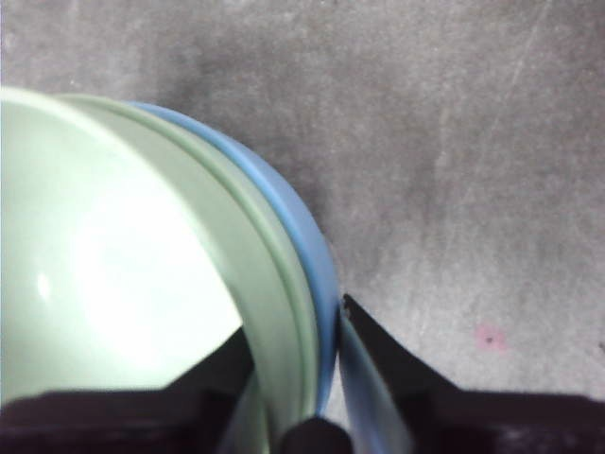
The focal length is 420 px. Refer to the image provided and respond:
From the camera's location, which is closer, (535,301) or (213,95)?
(535,301)

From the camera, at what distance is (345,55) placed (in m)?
0.174

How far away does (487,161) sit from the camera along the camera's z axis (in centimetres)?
16.1

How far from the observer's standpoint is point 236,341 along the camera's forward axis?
0.327 ft

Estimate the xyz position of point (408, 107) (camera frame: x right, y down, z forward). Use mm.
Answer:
(39, -47, 168)

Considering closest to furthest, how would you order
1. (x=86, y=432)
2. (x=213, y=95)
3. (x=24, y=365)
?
(x=86, y=432), (x=24, y=365), (x=213, y=95)

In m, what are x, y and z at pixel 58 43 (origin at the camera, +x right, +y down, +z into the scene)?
(-0.127, -0.092, 0.215)

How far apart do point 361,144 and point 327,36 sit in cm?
4.7

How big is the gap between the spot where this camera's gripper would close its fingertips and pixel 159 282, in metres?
0.058

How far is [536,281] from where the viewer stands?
0.157 meters

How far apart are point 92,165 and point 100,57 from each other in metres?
0.102

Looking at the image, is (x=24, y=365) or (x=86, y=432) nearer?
(x=86, y=432)

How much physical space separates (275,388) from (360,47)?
138mm

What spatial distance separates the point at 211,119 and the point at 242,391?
0.453 ft

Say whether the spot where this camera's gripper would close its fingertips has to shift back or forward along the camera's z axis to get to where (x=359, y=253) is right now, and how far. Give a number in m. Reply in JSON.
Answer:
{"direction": "forward", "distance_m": 0.041}

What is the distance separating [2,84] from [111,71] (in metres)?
0.071

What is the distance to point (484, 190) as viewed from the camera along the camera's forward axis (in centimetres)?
16.1

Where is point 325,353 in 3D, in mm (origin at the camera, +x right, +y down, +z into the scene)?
(4, 34, 114)

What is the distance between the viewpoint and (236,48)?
188 mm

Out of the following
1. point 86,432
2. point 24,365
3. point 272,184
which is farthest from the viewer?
point 24,365

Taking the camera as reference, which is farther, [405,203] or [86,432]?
[405,203]

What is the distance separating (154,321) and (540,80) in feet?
0.541

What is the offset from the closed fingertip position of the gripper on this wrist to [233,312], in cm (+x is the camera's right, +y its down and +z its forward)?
(-2.6, 0.4, 1.2)

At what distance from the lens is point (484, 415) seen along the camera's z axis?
0.182ft

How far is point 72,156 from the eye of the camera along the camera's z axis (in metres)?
0.131

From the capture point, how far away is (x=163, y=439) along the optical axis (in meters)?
0.054

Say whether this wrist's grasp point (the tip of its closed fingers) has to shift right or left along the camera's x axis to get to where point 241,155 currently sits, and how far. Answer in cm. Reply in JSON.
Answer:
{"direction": "left", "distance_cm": 1.8}
